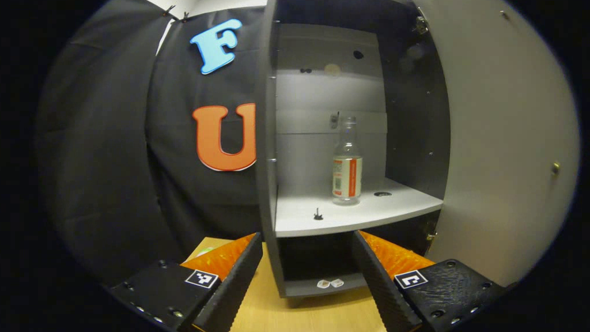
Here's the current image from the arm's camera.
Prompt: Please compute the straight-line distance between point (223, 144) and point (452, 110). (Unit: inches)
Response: 29.6 in

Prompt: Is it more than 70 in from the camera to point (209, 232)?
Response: No

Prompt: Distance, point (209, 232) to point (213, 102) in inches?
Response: 26.5 in

